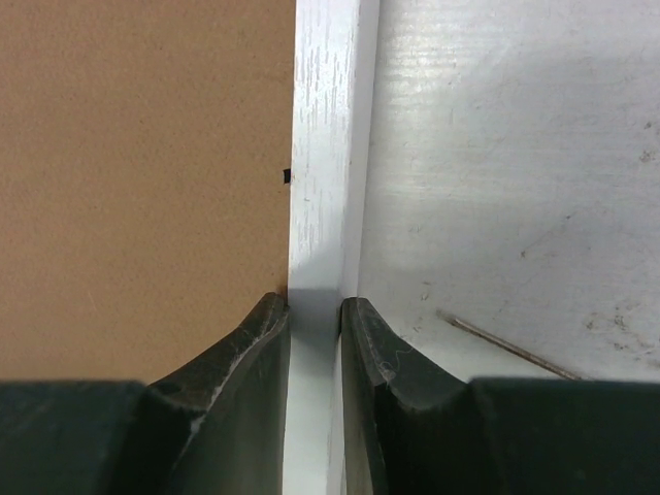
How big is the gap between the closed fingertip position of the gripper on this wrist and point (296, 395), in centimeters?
3.2

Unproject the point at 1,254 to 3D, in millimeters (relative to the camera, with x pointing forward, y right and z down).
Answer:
(192, -144, 3)

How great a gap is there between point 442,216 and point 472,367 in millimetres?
59

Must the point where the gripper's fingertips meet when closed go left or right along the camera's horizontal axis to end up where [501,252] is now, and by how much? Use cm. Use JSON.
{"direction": "right", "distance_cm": 6.2}

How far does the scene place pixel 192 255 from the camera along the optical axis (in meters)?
0.169

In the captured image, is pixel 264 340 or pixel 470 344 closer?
pixel 264 340

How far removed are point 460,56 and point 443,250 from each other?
0.062 meters

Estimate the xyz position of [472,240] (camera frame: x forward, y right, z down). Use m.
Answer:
(0.152, 0.048, -0.002)

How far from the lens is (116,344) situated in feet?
0.630

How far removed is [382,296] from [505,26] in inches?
3.80

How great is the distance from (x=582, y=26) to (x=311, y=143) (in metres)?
0.083

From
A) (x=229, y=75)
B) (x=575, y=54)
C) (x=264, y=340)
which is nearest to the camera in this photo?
(x=264, y=340)

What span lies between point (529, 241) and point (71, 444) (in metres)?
0.145

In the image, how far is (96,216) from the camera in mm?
173

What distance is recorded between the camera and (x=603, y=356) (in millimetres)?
152

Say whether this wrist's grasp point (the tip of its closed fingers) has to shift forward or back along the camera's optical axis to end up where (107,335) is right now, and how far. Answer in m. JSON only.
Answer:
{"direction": "forward", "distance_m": 0.042}

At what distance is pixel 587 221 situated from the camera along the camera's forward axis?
141mm

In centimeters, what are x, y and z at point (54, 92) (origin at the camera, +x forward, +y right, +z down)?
(16.2, -10.2, -5.7)

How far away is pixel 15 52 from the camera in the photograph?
0.535 ft

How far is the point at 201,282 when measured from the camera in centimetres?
17.1

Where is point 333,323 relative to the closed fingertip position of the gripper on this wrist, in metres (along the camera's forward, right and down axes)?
(-0.008, 0.006, 0.006)

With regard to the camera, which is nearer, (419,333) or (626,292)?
(626,292)

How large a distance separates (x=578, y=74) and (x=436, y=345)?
0.100 meters

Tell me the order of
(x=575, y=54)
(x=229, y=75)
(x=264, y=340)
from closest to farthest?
(x=264, y=340) → (x=575, y=54) → (x=229, y=75)

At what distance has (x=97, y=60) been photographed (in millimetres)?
155

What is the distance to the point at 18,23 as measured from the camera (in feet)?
0.528

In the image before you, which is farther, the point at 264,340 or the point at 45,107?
the point at 45,107
